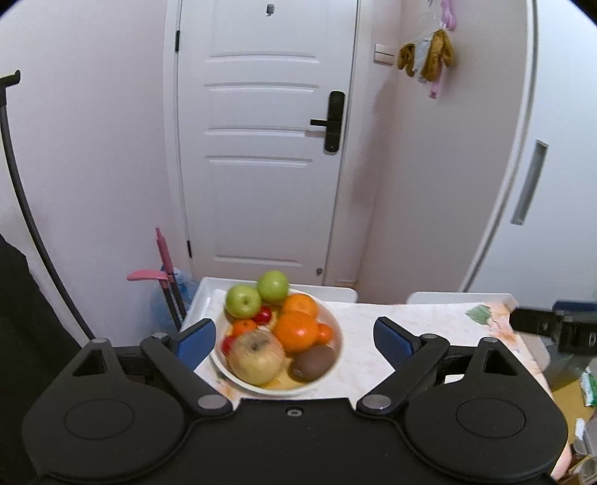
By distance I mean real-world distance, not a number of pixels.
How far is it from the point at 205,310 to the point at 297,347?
6.98 inches

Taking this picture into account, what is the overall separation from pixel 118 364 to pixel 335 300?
1.443 ft

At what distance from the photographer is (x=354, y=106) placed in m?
1.037

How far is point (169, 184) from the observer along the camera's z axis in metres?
1.233

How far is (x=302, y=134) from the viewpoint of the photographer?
3.696ft

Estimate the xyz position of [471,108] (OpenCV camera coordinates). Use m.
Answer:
(0.418, -0.356, 0.489)

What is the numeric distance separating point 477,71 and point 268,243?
121.1 centimetres

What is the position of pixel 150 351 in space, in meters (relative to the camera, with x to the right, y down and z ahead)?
(-0.049, 0.032, 0.082)

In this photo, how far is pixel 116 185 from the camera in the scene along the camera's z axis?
0.795 metres

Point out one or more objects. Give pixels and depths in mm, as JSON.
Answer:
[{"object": "kiwi", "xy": [312, 361], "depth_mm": 346}, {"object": "white bowl", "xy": [332, 320], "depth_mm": 428}, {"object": "white door", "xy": [261, 149], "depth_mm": 1165}, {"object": "white table", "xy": [358, 347], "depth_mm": 419}, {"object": "yellowish apple", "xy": [255, 358], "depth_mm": 316}]

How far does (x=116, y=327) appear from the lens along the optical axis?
2.761ft

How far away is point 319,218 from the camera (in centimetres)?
135.7

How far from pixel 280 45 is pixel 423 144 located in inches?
27.77

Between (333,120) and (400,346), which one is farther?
(333,120)

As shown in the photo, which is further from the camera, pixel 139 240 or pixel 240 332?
pixel 139 240

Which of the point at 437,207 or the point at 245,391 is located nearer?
the point at 245,391

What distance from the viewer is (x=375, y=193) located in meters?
1.269

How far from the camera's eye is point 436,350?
85 millimetres
